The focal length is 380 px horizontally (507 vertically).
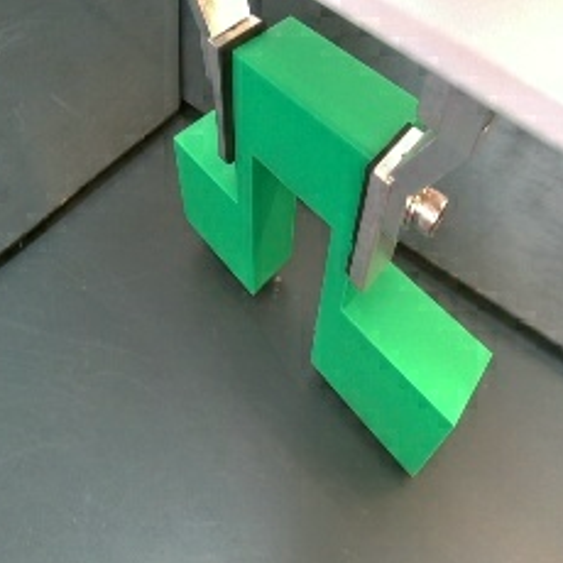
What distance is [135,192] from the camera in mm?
265

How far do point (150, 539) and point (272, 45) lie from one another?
0.16 meters

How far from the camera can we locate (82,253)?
0.24 metres

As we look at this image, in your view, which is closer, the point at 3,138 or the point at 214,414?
the point at 214,414

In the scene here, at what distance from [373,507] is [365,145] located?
0.12 m

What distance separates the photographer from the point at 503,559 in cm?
16.1

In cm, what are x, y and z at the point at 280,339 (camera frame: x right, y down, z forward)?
(-0.1, 2.3, 21.0)

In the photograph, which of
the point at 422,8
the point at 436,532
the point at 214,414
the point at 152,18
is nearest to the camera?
the point at 422,8

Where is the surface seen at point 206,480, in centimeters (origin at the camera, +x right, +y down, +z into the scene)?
(-3.4, 6.8, 17.3)

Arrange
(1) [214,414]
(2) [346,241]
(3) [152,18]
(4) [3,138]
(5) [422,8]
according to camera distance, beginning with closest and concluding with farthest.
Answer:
(5) [422,8], (2) [346,241], (1) [214,414], (4) [3,138], (3) [152,18]

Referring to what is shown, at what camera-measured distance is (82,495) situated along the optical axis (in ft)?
0.55

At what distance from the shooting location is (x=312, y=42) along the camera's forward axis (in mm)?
150

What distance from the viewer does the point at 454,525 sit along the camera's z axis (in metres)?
0.17

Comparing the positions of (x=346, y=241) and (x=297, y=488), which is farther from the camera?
(x=297, y=488)

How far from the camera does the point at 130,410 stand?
189mm

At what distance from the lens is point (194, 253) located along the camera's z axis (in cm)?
23.9

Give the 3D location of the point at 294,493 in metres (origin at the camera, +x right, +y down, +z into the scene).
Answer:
(0.006, 0.071, 0.172)

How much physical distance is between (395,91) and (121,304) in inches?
6.63

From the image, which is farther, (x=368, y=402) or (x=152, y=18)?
(x=152, y=18)

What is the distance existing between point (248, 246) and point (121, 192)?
12.0cm

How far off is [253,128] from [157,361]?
0.348ft

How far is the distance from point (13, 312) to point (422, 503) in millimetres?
229

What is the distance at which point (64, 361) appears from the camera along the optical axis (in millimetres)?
201
